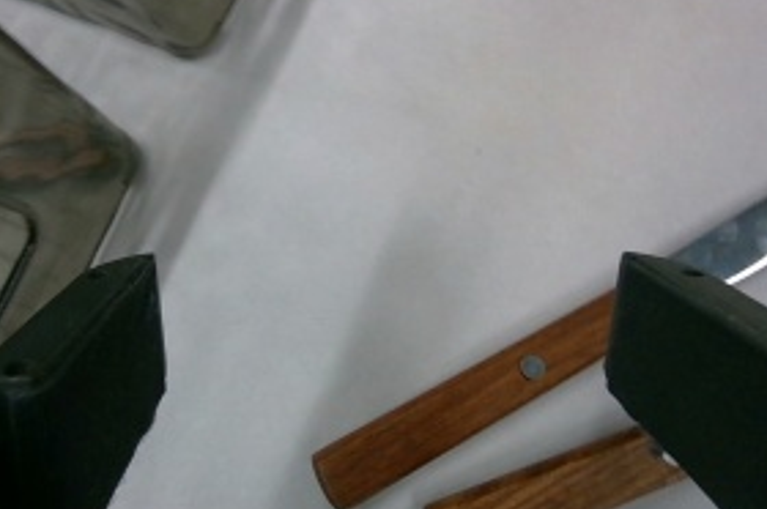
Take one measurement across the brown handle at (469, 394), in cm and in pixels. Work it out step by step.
Actual span ≈ 1.4 cm
Edge pixels: (460, 376), (487, 426)
Span in pixels = √((487 - 460)² + (426 - 376)²) = 57 px
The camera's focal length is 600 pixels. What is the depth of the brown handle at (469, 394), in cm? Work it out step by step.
Distance = focal length × actual span / span in pixels = 600 × 1.4 / 57 = 14.7 cm
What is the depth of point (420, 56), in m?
0.181
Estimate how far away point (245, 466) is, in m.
0.163
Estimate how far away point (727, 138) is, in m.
0.162
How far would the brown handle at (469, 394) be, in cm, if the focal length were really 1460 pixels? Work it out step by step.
Distance = focal length × actual span / span in pixels = 1460 × 1.4 / 57 = 35.9 cm
